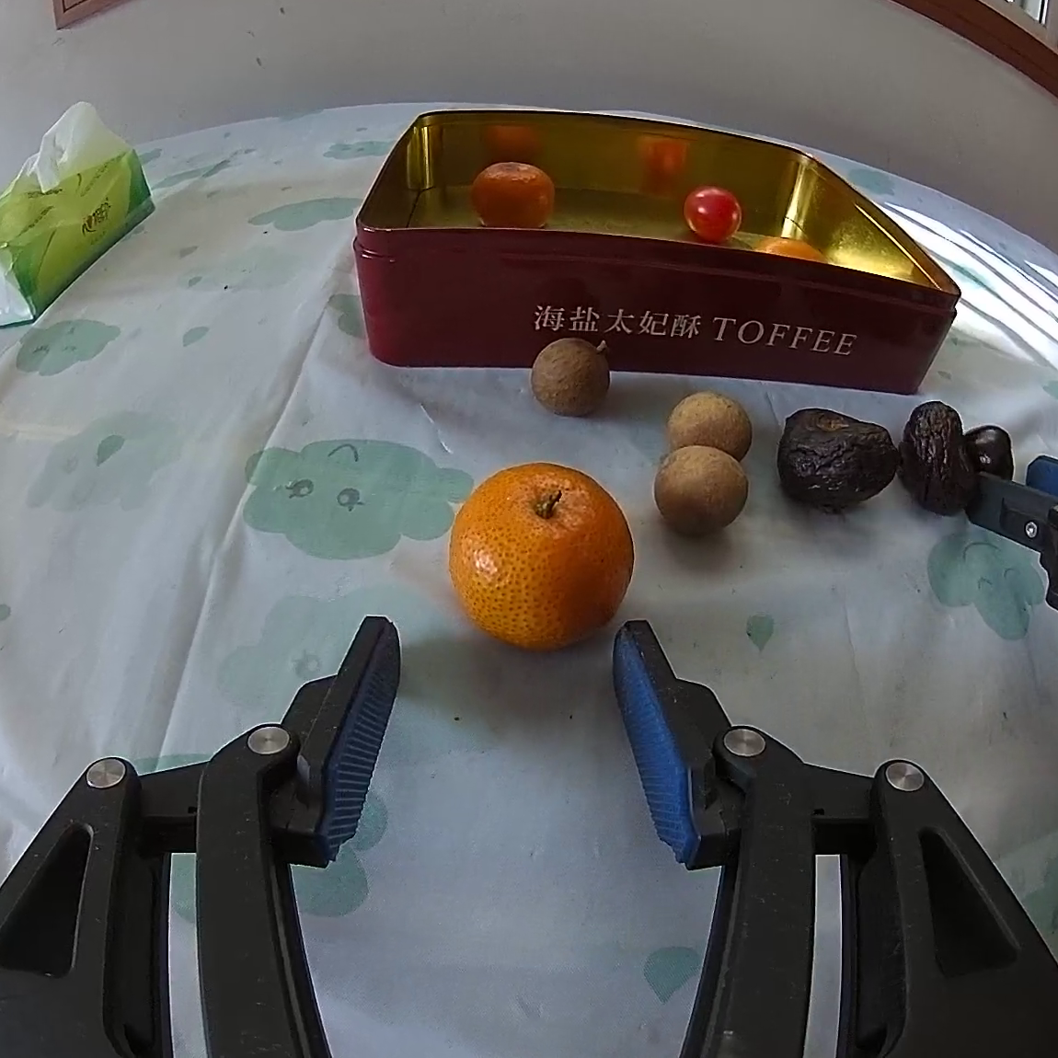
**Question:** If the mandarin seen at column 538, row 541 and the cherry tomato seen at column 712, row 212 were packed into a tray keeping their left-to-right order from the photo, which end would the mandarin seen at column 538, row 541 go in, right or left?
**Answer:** left

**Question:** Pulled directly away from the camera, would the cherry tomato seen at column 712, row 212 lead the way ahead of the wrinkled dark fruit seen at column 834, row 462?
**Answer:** yes

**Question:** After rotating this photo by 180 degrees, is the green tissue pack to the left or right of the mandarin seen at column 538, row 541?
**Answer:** right

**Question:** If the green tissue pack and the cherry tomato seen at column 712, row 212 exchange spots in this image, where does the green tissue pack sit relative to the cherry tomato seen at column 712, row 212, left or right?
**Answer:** right

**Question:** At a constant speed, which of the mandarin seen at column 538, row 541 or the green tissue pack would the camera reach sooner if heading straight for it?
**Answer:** the mandarin

